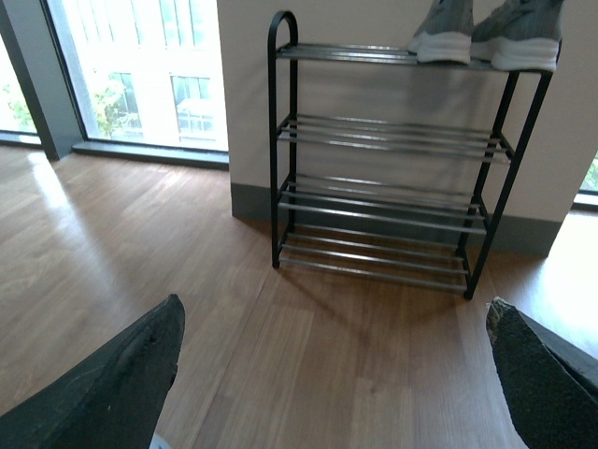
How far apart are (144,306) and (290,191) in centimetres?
45.6

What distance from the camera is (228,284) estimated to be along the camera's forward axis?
0.857 meters

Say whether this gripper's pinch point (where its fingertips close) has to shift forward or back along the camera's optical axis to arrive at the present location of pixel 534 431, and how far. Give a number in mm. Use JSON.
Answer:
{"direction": "back", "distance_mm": 21}

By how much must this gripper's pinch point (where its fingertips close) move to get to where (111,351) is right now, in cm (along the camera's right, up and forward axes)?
(-4.7, -0.4, -2.6)

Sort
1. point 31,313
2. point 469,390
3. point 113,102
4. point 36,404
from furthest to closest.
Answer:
point 113,102
point 31,313
point 469,390
point 36,404

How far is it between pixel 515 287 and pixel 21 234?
1308mm

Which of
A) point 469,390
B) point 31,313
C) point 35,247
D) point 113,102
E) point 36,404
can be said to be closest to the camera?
point 36,404

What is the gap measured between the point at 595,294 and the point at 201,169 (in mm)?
1233

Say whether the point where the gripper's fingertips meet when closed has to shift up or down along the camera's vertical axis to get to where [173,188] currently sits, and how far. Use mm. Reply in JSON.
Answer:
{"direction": "up", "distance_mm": 161}

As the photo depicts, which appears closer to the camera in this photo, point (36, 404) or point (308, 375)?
point (36, 404)

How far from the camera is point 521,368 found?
83 mm

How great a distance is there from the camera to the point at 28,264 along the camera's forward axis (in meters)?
0.948

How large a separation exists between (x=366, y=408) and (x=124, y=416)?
0.609 m

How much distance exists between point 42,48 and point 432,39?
1.396 meters

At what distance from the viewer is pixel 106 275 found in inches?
35.48

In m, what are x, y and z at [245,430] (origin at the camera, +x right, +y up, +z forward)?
(-0.084, -0.315, 0.581)

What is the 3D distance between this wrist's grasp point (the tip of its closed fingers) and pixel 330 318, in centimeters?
69.1

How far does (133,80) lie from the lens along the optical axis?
4.670 feet

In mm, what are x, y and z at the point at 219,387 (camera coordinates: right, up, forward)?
(-137, -273, 640)

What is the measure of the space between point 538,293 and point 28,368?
1058 millimetres

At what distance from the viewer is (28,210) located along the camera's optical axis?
1160 mm

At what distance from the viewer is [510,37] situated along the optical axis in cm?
53.4

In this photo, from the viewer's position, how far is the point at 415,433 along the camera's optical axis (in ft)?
1.872

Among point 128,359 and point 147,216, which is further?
point 147,216

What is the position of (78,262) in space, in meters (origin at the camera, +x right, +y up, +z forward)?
(-0.562, -0.084, 0.948)

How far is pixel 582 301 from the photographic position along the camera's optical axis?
31.99 inches
